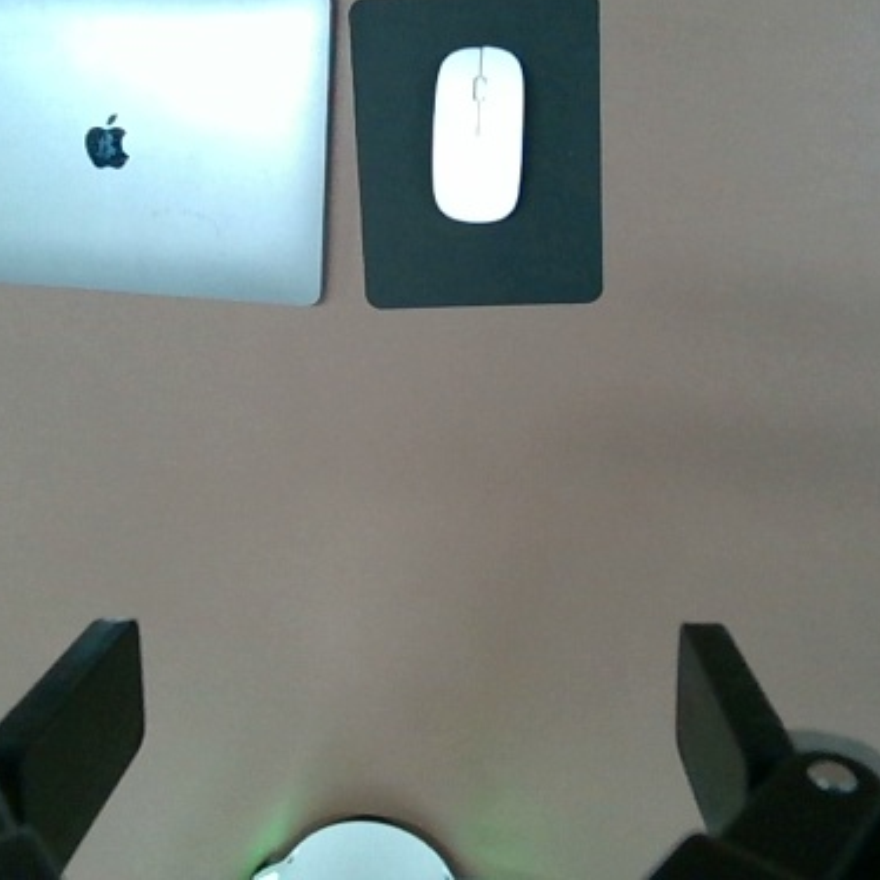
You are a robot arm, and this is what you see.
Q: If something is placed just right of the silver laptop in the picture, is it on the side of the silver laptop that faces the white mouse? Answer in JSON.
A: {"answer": "yes"}
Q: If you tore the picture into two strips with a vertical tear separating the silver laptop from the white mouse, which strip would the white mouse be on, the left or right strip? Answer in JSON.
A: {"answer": "right"}
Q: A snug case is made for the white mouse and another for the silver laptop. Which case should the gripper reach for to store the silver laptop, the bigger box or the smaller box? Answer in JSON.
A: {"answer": "the bigger box"}
